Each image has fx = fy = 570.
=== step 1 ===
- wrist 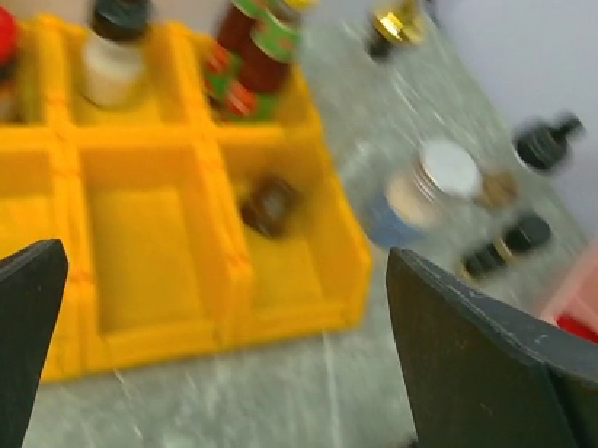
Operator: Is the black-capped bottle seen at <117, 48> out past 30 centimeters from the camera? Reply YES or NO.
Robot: YES
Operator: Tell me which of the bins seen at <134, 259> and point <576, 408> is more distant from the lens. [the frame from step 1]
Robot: bins seen at <134, 259>
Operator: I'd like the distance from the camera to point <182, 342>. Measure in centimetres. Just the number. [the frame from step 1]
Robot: 44.5
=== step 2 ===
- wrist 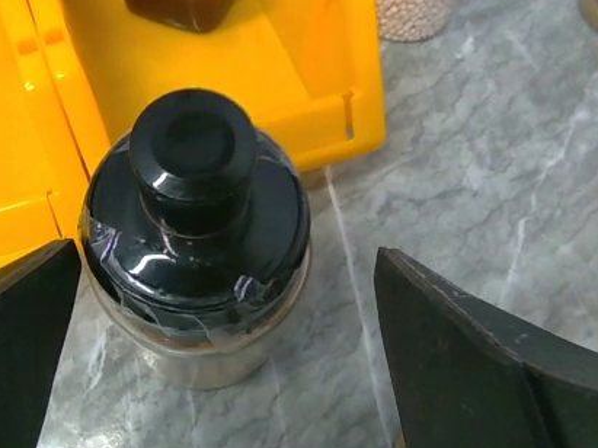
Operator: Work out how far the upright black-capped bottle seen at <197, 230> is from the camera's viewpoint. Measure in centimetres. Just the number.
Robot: 11.5
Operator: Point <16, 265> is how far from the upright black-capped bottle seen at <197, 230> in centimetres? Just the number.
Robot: 4.2
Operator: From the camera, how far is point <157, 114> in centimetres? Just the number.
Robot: 10.8
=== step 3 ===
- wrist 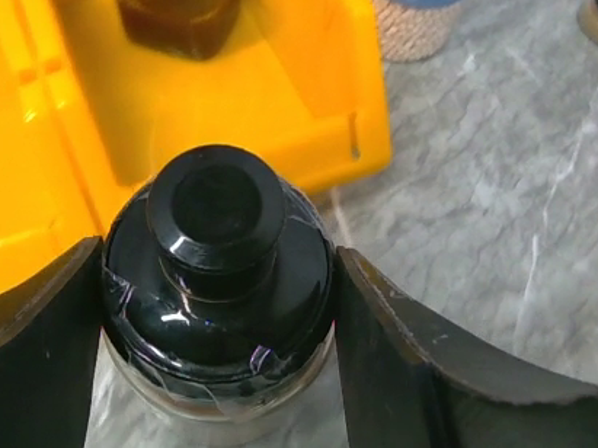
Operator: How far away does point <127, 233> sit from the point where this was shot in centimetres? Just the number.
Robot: 12.8
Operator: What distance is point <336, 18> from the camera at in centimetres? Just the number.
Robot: 21.9
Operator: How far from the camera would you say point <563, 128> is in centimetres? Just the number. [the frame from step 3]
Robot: 29.3
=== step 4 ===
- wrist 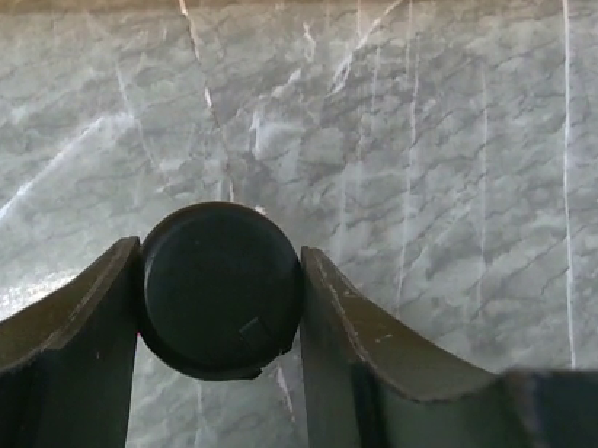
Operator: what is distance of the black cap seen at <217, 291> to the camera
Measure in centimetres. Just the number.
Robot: 12.7
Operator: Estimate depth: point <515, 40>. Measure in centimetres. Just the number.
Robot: 28.2
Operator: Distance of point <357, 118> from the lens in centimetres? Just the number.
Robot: 26.0
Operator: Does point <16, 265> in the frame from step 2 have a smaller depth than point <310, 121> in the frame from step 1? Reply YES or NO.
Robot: YES
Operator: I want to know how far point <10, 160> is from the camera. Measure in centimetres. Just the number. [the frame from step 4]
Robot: 22.9
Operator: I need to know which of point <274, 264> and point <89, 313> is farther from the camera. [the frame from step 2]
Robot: point <89, 313>
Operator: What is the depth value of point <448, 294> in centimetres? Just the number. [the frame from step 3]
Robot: 25.0
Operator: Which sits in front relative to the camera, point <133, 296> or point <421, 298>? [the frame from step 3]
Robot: point <133, 296>
